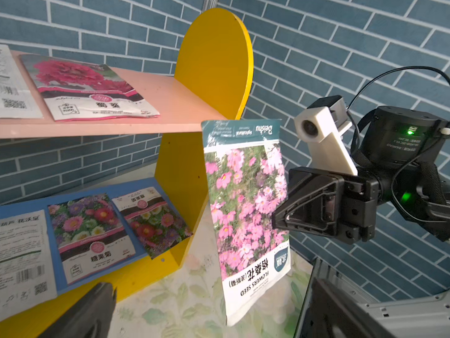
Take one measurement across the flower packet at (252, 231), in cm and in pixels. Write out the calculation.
Physical span: about 16.9 cm
Edges: (239, 120), (260, 296)
Span in pixels = sqrt((260 - 239)^2 + (296 - 120)^2) = 177 px
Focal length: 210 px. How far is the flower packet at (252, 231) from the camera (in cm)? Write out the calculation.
Depth = focal length * physical span / span in pixels = 210 * 16.9 / 177 = 20.1 cm
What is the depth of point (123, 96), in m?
0.277
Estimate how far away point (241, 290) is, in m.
0.196
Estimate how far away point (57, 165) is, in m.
0.596
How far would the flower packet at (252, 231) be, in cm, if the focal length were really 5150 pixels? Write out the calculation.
Depth = focal length * physical span / span in pixels = 5150 * 16.9 / 177 = 491.7 cm
